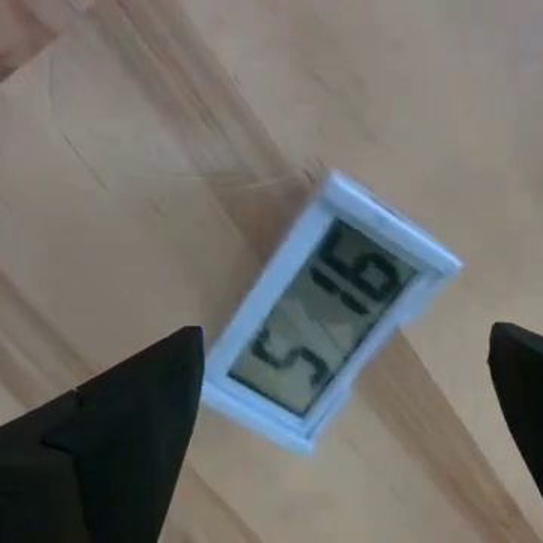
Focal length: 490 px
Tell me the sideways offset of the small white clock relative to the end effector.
Best guess: 0.7 cm left.
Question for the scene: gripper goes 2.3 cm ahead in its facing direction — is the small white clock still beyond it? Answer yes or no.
No.
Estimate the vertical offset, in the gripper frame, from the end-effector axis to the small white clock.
Roughly 0.4 cm up.
